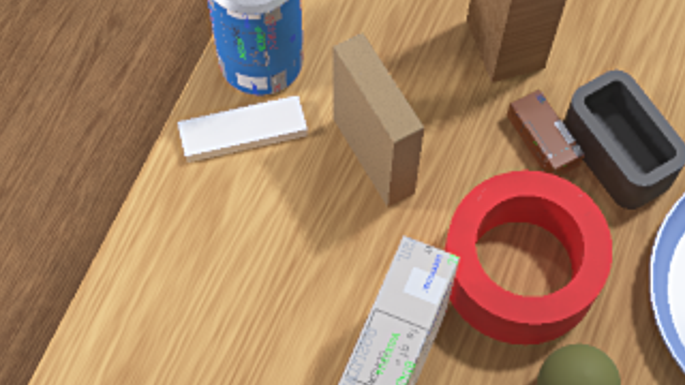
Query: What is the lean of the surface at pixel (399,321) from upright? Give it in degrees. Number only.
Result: 90
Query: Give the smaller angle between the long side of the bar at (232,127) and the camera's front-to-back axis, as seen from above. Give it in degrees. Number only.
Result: 75
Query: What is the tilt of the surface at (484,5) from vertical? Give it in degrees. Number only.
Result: 0
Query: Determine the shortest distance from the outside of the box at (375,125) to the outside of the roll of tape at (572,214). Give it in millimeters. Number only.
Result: 39
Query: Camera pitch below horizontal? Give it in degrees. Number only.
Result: 66
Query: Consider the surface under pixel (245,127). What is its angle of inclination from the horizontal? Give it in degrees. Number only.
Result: 0
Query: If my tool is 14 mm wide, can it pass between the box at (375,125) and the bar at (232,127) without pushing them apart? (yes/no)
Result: Yes.
